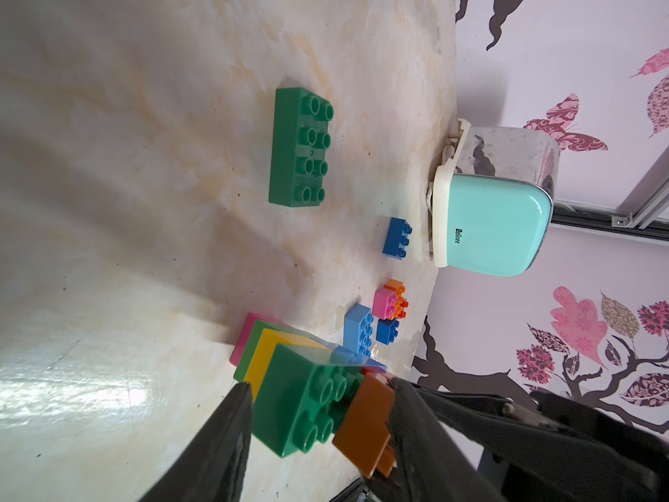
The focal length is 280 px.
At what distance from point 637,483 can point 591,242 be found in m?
0.872

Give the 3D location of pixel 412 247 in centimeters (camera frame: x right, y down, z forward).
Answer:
(13.5, -0.7, 50.5)

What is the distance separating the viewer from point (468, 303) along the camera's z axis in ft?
2.719

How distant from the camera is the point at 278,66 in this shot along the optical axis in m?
0.154

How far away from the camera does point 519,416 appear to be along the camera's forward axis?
145 mm

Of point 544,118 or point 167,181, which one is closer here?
point 167,181

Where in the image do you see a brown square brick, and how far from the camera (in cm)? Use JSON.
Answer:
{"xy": [366, 424], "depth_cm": 11.9}

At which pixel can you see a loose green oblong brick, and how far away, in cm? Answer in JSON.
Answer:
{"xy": [299, 148], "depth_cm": 15.9}

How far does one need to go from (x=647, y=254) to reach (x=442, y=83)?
0.688 metres

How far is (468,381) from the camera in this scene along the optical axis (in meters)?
0.780

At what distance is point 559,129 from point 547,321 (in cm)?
43.6

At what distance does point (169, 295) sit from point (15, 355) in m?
0.050

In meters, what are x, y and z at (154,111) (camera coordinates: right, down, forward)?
(-0.071, -0.051, 0.105)

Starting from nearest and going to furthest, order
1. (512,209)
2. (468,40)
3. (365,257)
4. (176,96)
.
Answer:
1. (176,96)
2. (365,257)
3. (512,209)
4. (468,40)

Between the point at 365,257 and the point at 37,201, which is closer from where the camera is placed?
the point at 37,201

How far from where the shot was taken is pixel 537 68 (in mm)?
540

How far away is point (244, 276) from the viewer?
0.167 meters

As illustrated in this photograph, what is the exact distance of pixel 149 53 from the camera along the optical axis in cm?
9.9

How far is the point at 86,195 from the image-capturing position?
0.092m
